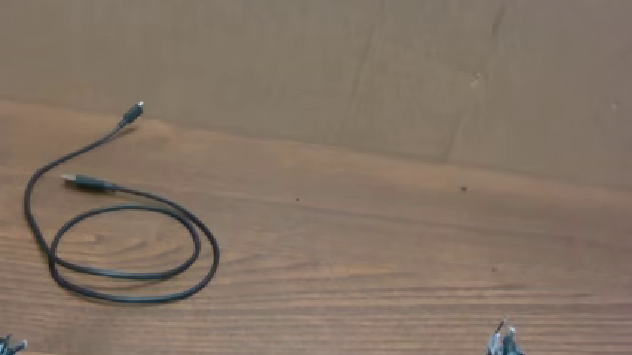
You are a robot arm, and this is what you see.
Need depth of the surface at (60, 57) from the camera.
0.546 m
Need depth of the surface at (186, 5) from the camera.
0.544 m
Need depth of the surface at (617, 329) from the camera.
0.431 m
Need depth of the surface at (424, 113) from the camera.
0.646 m
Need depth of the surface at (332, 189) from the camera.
0.536 m
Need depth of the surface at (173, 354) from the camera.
0.290 m
